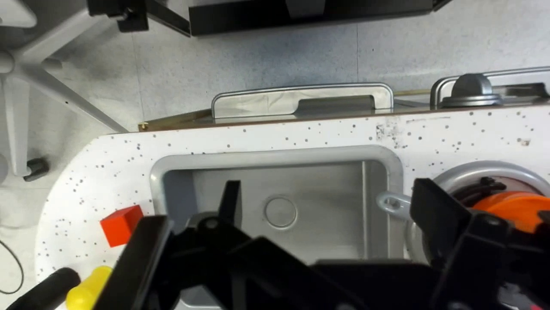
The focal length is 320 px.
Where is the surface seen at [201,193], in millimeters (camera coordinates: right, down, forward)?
(-92, 48, 399)

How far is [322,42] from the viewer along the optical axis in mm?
805

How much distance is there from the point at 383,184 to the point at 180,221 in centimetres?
22.9

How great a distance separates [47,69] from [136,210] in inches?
28.88

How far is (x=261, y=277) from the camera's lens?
8.3cm

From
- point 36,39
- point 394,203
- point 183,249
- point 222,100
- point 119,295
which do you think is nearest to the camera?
point 119,295

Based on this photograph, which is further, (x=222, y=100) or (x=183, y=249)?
(x=222, y=100)

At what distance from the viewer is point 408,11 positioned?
2.473 feet

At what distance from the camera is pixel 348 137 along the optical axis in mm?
292

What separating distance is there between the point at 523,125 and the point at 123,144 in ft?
1.218

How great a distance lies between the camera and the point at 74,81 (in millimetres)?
902

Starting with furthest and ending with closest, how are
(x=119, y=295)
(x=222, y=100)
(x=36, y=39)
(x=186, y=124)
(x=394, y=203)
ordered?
(x=36, y=39) > (x=222, y=100) > (x=186, y=124) > (x=394, y=203) > (x=119, y=295)

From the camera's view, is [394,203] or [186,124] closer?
[394,203]

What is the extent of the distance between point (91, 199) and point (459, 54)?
32.87 inches

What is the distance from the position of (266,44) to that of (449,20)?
450mm

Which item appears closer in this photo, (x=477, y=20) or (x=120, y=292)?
(x=120, y=292)

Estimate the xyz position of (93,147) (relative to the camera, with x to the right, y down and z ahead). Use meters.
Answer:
(-0.188, -0.007, 0.328)

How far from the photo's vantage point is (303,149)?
0.988ft

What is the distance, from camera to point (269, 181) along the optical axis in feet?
1.264

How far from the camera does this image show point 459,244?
3.74 inches

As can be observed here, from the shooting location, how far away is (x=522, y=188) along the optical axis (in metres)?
0.274

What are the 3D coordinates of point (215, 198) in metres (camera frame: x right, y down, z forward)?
(-0.075, 0.055, 0.401)

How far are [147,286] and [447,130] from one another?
10.86 inches
